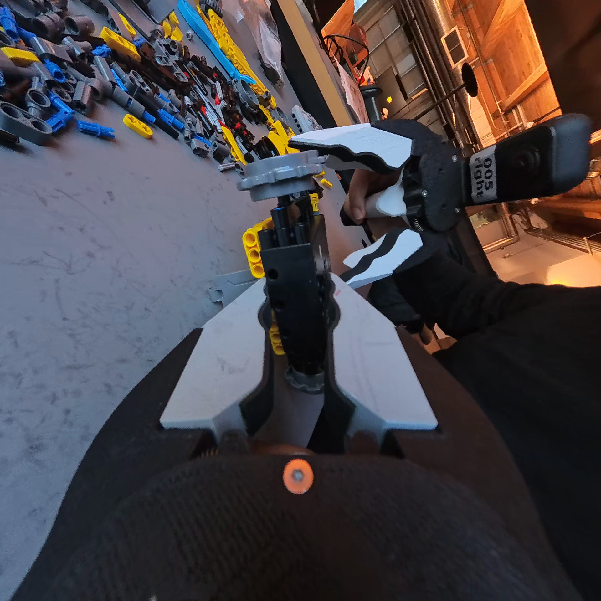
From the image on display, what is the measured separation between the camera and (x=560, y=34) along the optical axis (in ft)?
9.448

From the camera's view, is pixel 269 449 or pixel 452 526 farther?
pixel 269 449

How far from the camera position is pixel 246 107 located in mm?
299

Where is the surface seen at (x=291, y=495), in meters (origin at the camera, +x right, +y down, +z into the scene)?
(-0.002, 0.037, 0.048)

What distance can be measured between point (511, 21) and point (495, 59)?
73.0 cm

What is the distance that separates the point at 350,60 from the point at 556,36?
2348mm

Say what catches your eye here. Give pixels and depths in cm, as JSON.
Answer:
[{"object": "grey table", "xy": [97, 260], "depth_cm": 11.3}]

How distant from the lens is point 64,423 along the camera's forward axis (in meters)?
0.086

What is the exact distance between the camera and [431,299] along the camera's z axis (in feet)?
1.341

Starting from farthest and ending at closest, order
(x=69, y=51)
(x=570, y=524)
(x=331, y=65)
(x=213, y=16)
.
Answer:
(x=331, y=65), (x=213, y=16), (x=570, y=524), (x=69, y=51)

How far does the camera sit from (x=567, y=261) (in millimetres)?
4025

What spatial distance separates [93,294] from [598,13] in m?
4.831

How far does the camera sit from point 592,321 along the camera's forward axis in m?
0.243

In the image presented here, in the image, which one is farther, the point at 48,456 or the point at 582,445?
the point at 582,445

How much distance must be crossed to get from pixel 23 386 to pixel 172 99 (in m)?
0.212

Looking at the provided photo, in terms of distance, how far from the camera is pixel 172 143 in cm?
18.2

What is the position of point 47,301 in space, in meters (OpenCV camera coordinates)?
(-0.094, 0.001, 0.094)

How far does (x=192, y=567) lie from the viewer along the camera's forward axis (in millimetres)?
39
